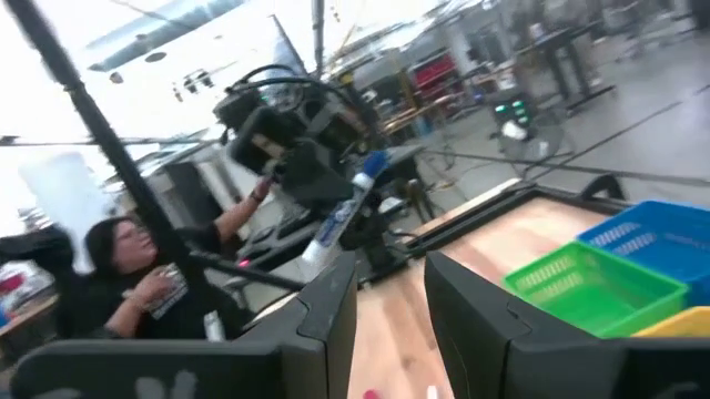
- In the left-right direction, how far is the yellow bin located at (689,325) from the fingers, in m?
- 0.262 metres right.
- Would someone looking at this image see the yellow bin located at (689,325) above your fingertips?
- Nope.
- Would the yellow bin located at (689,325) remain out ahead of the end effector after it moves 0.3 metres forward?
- Nope.
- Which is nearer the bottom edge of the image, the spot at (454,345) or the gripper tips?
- The spot at (454,345).
